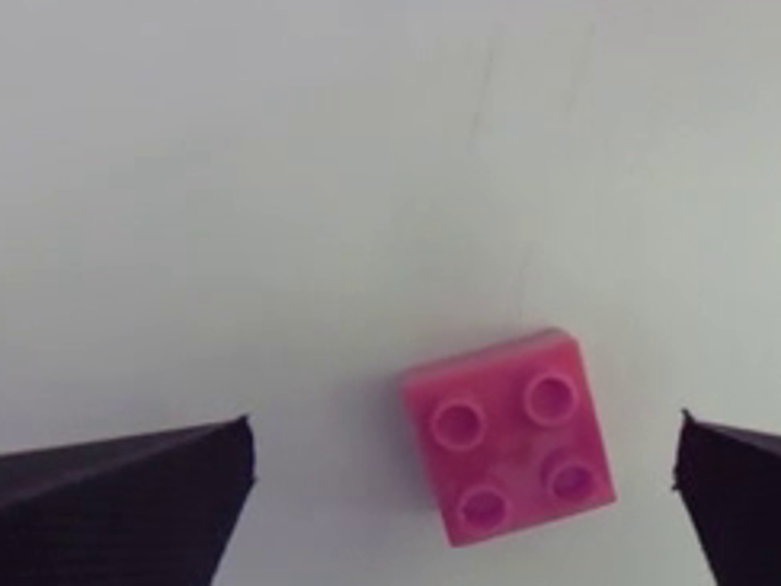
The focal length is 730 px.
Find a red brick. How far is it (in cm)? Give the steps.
Position in the image: (510, 433)
Opposite edges: (419, 462), (595, 412)
Size in pixels = √((595 − 419)² + (462 − 412)²) = 183 px
True size ≈ 3.3 cm
Distance from the camera = focal length × true size / size in pixels = 730 × 3.3 / 183 = 13.2 cm
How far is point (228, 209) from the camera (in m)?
0.140
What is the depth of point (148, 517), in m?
0.082
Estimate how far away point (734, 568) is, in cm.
9.5
